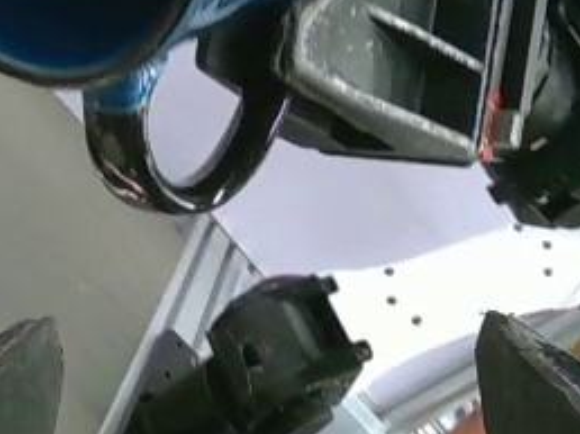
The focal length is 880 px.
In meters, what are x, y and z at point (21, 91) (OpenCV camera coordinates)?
(-0.218, -0.102, 0.706)

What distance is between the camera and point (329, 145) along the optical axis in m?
0.234

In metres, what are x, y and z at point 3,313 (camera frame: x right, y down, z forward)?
(-0.176, 0.059, 0.532)

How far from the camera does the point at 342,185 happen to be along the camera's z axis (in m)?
0.846

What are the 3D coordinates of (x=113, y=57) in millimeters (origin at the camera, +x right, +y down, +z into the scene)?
(-30, -27, 147)

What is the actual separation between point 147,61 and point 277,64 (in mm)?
46

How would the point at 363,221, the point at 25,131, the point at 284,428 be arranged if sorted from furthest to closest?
1. the point at 363,221
2. the point at 25,131
3. the point at 284,428

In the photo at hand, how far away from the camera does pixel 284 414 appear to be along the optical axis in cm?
51.3

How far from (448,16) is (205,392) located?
356mm

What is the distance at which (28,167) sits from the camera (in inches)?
25.57

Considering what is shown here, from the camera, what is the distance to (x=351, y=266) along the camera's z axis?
884mm

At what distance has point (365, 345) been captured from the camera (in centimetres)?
52.1

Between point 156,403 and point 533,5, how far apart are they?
396 millimetres

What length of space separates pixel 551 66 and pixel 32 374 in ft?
0.805

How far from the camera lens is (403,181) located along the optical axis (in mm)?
840

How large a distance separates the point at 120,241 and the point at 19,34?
21.85 inches

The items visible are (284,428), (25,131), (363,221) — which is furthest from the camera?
(363,221)

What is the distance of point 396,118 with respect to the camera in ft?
0.705

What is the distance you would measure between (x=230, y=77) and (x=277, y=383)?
345mm

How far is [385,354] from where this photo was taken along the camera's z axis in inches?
20.71

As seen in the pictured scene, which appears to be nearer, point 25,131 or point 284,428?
point 284,428

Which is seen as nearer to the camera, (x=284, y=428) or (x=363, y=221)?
(x=284, y=428)
